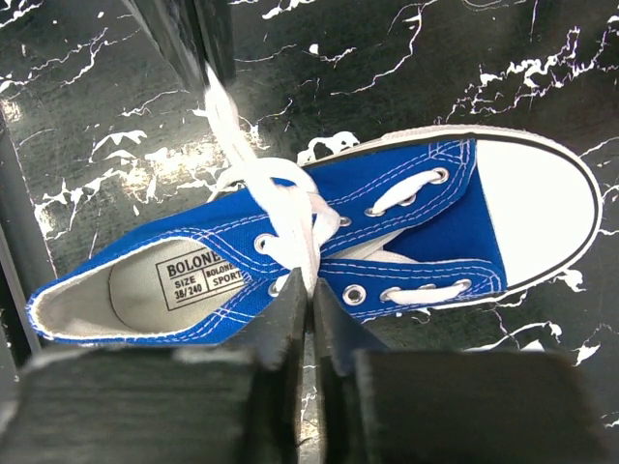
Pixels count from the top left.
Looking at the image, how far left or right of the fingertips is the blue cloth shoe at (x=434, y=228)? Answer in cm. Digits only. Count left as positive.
-5.6
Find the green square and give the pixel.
Not in the image.
